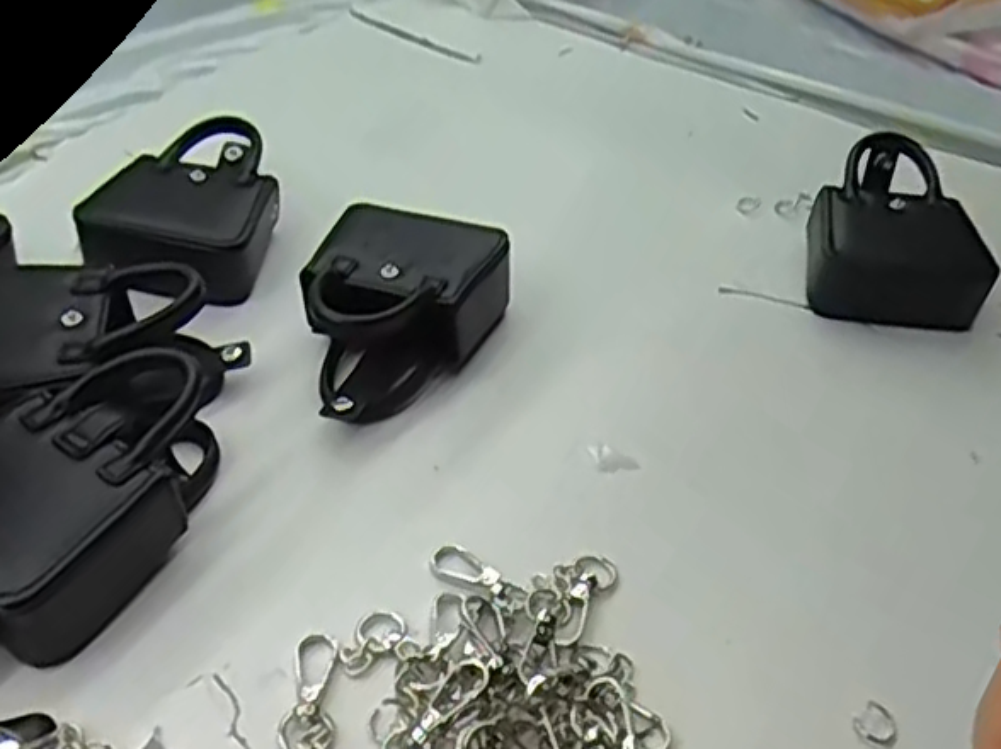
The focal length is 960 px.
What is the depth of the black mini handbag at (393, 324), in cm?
39.7
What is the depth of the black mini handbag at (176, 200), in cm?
44.8
